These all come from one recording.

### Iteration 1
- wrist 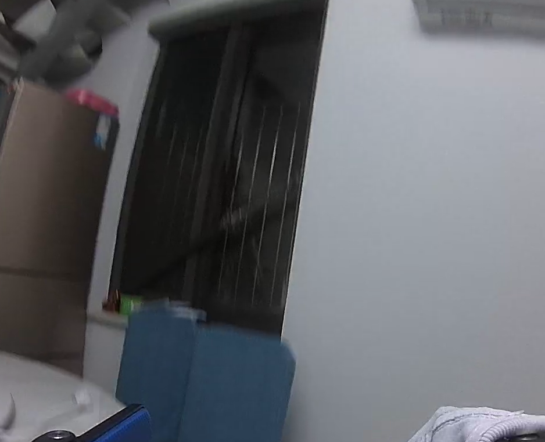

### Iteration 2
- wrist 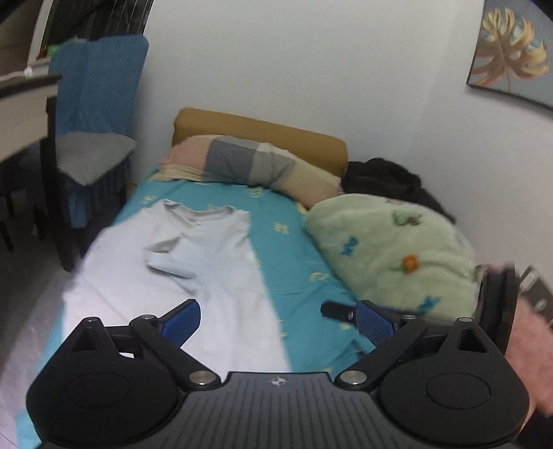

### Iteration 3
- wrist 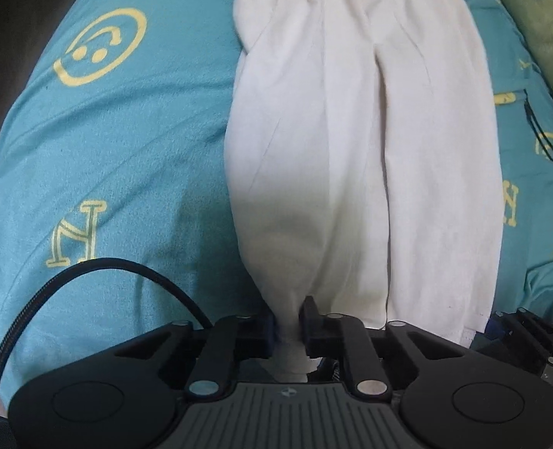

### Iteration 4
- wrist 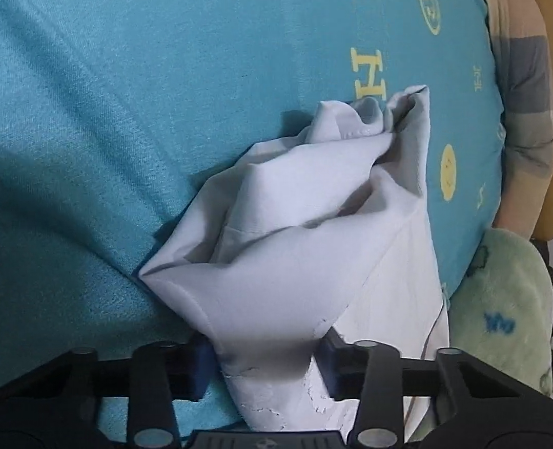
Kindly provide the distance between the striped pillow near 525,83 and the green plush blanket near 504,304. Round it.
About 0.5 m.

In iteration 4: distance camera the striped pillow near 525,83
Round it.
0.6 m.

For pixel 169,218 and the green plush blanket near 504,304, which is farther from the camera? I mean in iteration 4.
The farther one is the green plush blanket near 504,304.

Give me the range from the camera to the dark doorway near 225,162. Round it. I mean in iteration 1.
It's roughly 1.7 m from the lens.

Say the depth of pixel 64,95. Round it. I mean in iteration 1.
It's about 1.6 m away.

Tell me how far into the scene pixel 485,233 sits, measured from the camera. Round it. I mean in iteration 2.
Roughly 0.7 m from the viewpoint.

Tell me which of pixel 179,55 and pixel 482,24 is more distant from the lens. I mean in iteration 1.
Pixel 179,55, by depth.

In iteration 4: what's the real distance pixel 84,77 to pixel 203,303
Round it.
I'd say 0.1 m.

